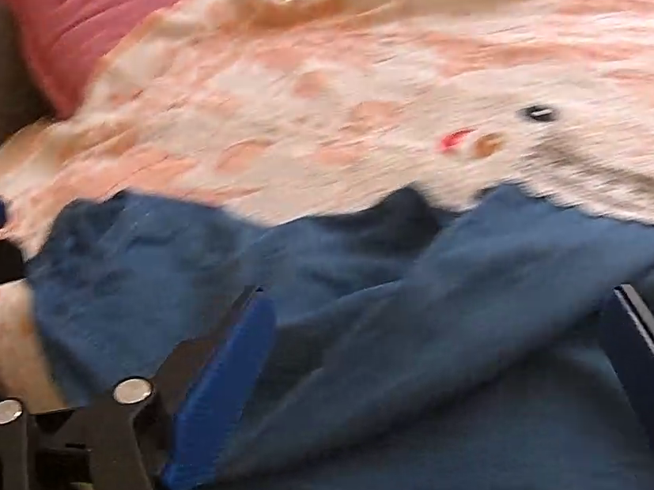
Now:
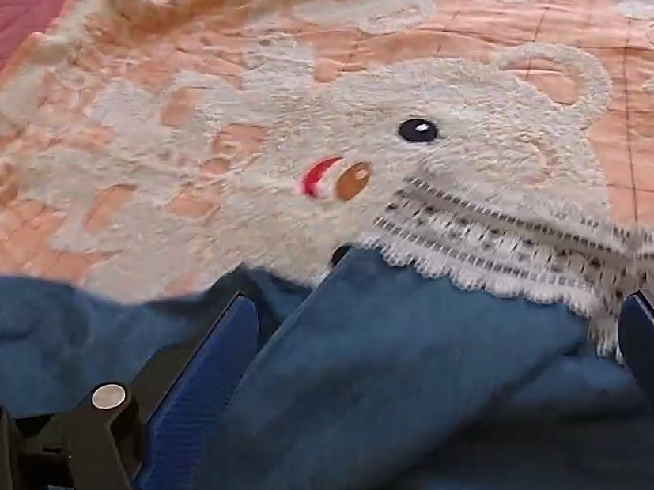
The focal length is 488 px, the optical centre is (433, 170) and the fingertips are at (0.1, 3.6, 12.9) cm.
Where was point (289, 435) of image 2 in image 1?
[456, 309]
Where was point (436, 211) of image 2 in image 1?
[565, 164]
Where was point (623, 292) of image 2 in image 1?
out of view
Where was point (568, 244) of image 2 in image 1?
out of view
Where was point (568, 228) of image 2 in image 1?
out of view
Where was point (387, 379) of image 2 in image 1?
[546, 265]
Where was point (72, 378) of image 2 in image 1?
[212, 282]
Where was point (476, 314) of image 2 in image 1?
[604, 229]
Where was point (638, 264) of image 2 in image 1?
out of view
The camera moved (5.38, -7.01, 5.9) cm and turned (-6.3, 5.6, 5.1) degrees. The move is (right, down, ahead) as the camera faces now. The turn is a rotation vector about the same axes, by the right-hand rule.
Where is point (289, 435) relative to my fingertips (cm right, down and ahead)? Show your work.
Match in image 1: (456, 309)
Lens distortion: too large to triangulate
Depth by eye ~ 18.0 cm
Right of the camera ~ -6.1 cm
Down from the camera ~ 11.3 cm
From the fingertips = (right, down, depth) - fingertips = (-6.1, 11.3, 18.0) - (0.1, 3.6, 12.9) = (-6.2, 7.7, 5.1) cm
Between the fingers? no
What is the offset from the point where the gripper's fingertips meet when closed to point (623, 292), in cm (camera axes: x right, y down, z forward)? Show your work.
Match in image 1: out of view, so can't triangulate
Depth by eye ~ 21.5 cm
Right of the camera ~ 9.1 cm
Down from the camera ~ 5.8 cm
From the fingertips = (right, down, depth) - fingertips = (9.1, 5.8, 21.5) - (0.1, 3.6, 12.9) = (9.0, 2.2, 8.6) cm
Between the fingers? no
